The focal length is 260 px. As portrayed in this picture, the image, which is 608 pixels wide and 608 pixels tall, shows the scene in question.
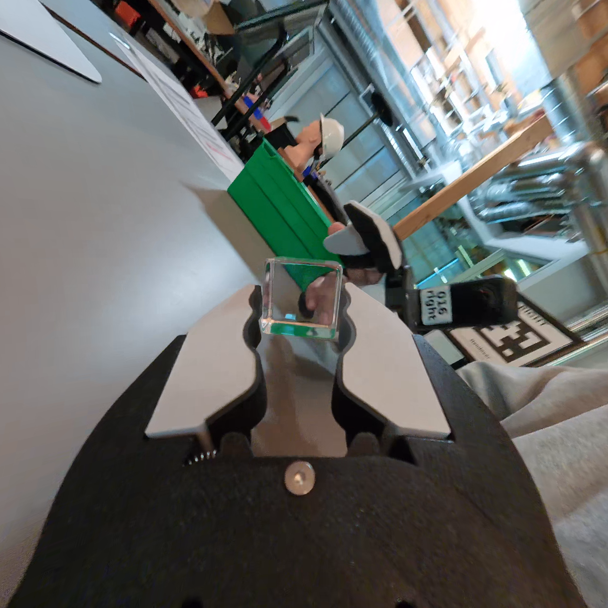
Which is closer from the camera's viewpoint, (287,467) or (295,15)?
(287,467)

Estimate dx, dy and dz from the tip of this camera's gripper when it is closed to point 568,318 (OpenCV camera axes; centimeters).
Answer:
(276.4, 15.7, 252.2)

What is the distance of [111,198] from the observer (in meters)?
0.19

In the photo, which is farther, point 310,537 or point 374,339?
point 374,339

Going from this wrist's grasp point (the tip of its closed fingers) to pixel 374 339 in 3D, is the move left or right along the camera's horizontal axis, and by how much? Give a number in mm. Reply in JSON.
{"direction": "right", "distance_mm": 26}

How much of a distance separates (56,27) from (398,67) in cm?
523.0

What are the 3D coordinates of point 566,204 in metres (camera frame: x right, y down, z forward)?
(2.290, -0.865, 2.222)

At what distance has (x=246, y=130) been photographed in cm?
324.9

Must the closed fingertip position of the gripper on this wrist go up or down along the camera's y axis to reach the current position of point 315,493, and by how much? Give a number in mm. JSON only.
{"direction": "down", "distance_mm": 45}

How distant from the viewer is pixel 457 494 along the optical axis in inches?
1.98

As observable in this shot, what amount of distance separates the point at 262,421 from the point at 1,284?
152 millimetres

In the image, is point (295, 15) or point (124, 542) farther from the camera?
point (295, 15)

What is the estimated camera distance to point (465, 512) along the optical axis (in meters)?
0.04

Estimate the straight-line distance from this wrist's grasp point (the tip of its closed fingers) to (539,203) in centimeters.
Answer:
398.4

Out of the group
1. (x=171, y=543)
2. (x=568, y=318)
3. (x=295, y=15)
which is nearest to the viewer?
(x=171, y=543)

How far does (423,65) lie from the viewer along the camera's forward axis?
3.72 m

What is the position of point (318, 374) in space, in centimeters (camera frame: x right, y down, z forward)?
(1.8, 8.4, 30.6)

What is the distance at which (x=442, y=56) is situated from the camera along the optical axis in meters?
3.69

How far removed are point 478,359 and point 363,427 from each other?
0.96 meters

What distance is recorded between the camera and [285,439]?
189 mm

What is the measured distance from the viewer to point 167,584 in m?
0.04

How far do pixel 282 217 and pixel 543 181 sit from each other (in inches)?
120.33

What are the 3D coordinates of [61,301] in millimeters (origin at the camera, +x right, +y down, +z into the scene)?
(-114, -1, 120)

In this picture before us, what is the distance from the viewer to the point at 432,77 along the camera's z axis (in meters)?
3.73

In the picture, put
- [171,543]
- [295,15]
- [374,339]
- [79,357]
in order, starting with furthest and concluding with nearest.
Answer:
1. [295,15]
2. [79,357]
3. [374,339]
4. [171,543]

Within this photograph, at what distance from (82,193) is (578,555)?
0.46m

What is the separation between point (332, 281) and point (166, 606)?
113mm
